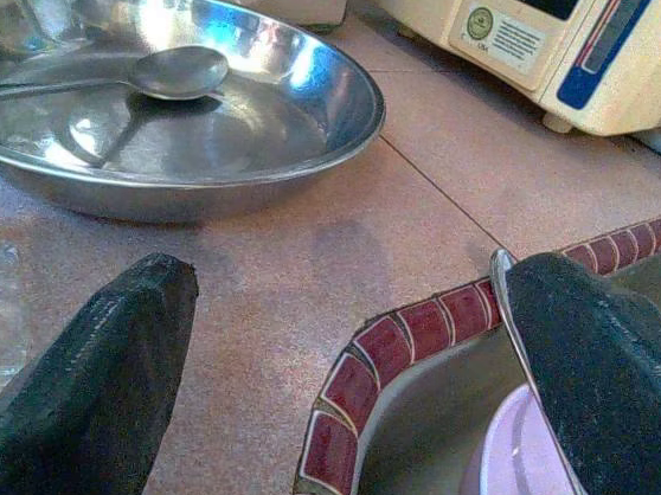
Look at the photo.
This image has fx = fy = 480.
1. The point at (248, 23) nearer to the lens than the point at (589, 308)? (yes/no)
no
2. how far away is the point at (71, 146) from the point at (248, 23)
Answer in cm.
11.5
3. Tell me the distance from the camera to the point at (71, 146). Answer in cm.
18.4
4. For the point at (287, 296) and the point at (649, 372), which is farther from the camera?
point at (287, 296)
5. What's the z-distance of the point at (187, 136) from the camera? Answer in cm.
21.1
